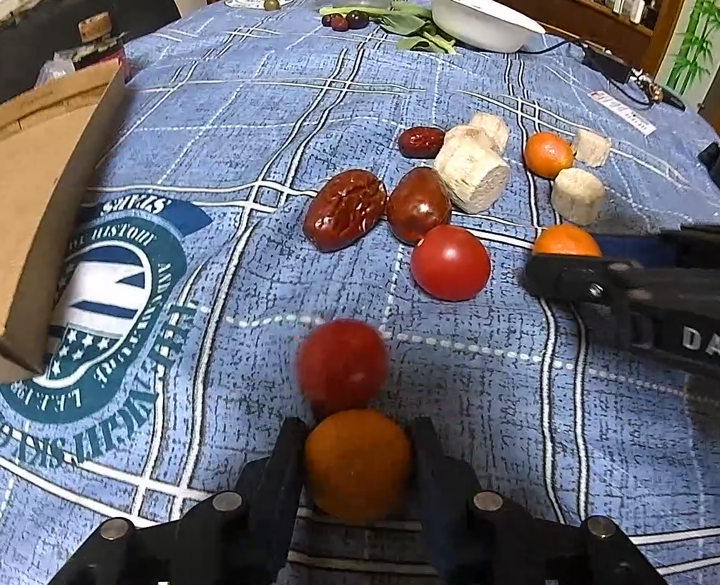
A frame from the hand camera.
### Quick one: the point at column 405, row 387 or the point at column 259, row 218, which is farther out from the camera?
The point at column 259, row 218

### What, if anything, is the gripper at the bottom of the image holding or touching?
A small orange fruit

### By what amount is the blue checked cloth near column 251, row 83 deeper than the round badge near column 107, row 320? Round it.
0.14 m

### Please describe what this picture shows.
The picture shows a gripper with a small orange fruit between its jaws above a blue patterned cloth, on which lie red tomato-like items, wrinkled brownish-red date-like fruits, pale cylindrical chunks and other orange fruits, with a second black gripper at the right and a cardboard box at the left.

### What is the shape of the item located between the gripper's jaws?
The item between the jaws is round, resembling a ball.

